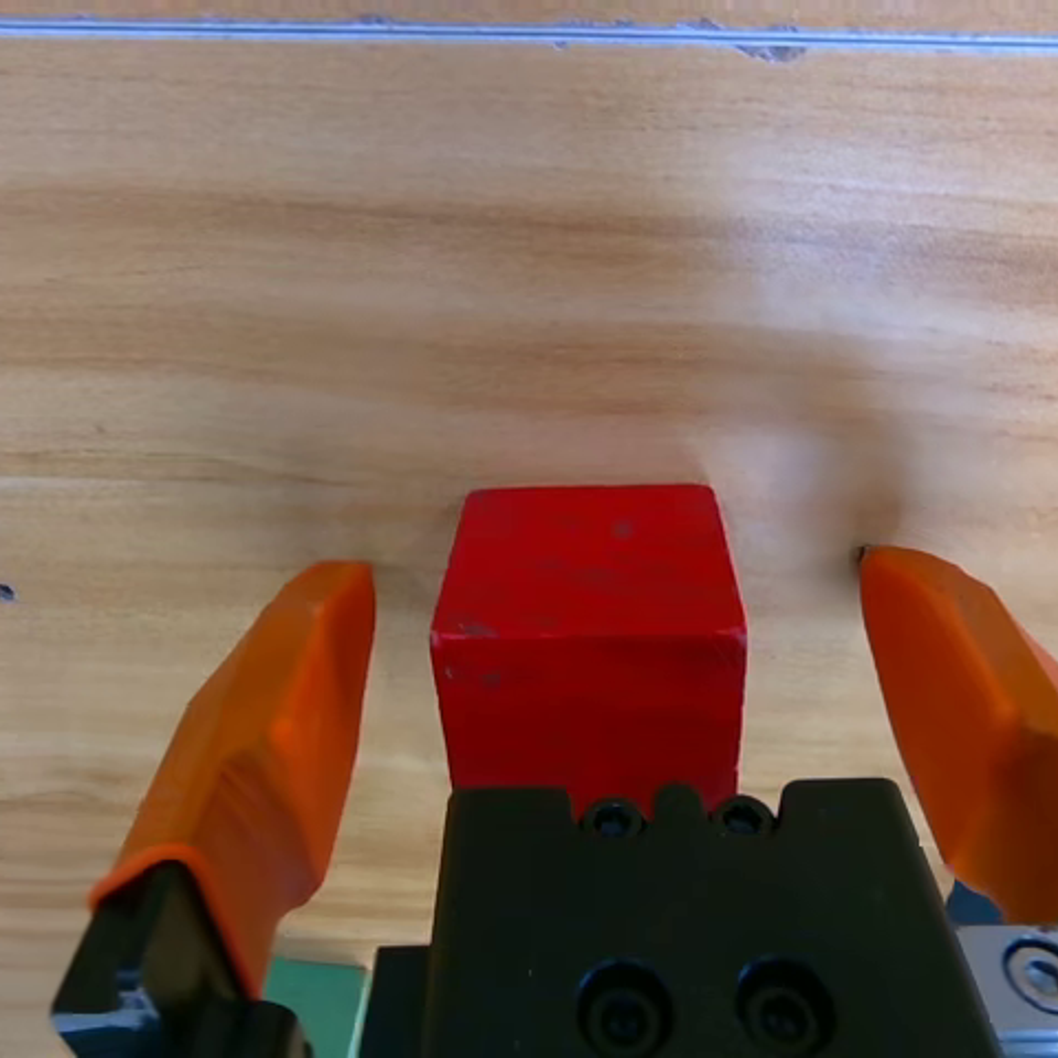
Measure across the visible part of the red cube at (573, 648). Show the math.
Actual size ≈ 3.9 cm
Edge pixels: (430, 648), (746, 648)
Size in the image = 746 - 430 = 316 px
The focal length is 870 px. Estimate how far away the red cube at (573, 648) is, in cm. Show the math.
Distance = focal length × actual size / size in the image = 870 × 3.9 / 316 = 10.7 cm
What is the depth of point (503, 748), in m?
0.116
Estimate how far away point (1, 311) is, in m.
0.130
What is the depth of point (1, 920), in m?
0.205
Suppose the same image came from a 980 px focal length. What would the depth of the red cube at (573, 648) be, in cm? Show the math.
Distance = focal length × actual size / size in the image = 980 × 3.9 / 316 = 12.1 cm
